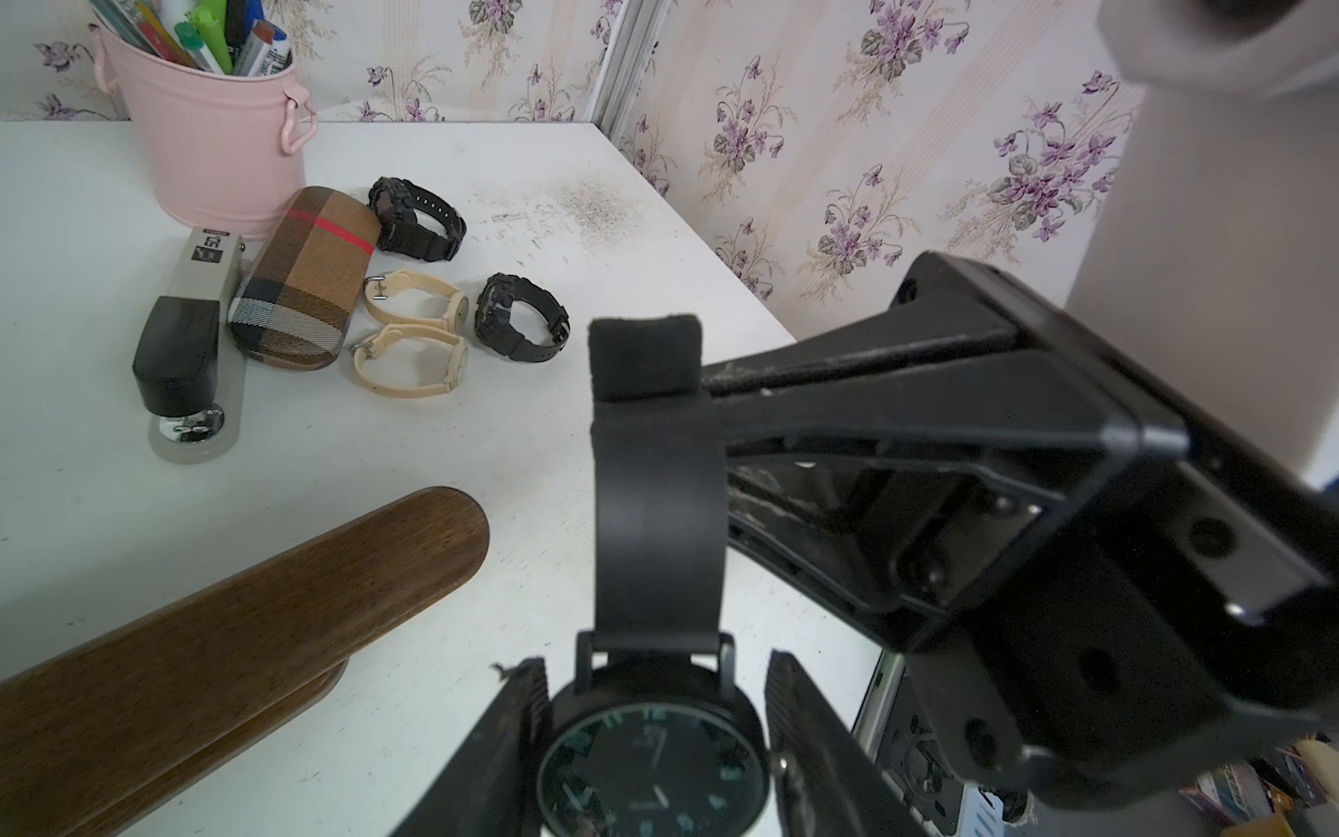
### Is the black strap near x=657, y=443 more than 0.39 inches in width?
yes

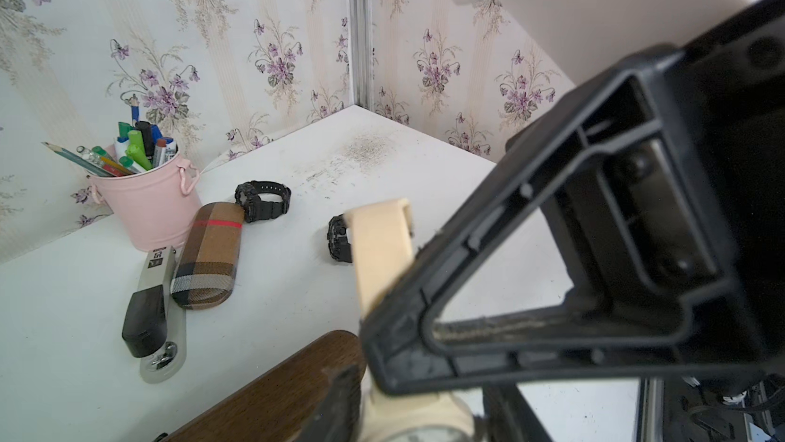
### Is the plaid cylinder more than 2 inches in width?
yes

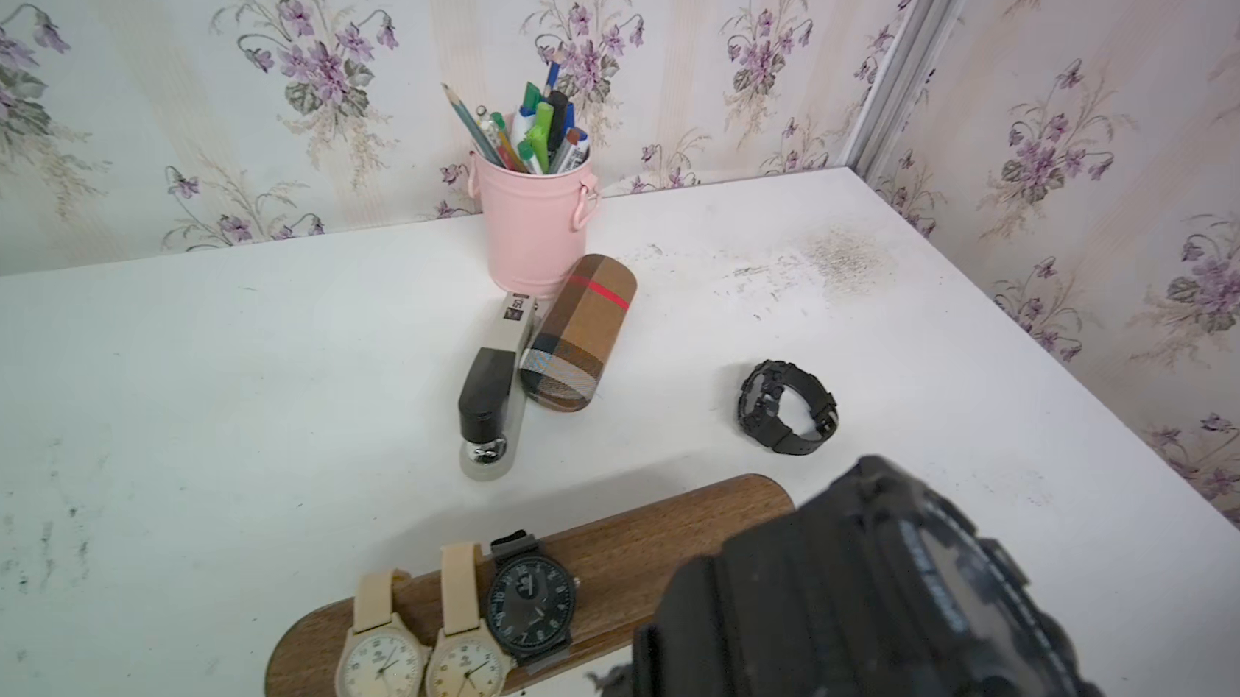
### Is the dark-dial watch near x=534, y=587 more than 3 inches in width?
no

